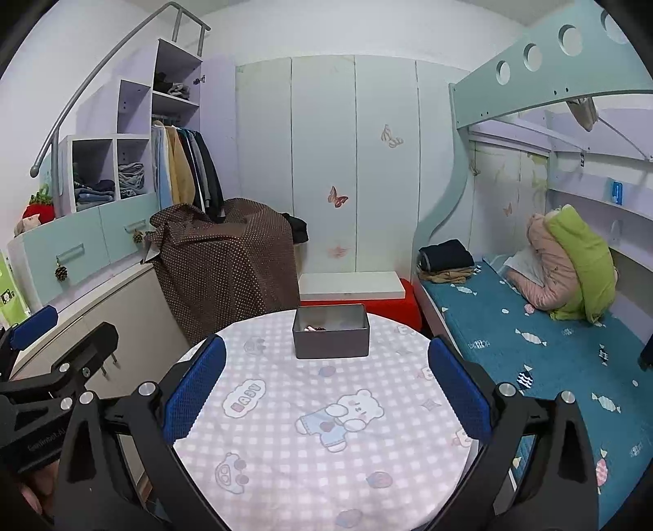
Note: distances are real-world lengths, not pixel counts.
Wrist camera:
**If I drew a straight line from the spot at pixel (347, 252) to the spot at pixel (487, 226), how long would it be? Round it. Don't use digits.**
one hundred one centimetres

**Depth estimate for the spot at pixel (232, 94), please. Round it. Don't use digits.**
one hundred twenty-five centimetres

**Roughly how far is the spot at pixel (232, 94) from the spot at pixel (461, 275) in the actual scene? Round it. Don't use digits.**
one hundred eighty centimetres

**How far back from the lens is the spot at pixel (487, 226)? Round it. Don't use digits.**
one hundred forty-eight centimetres

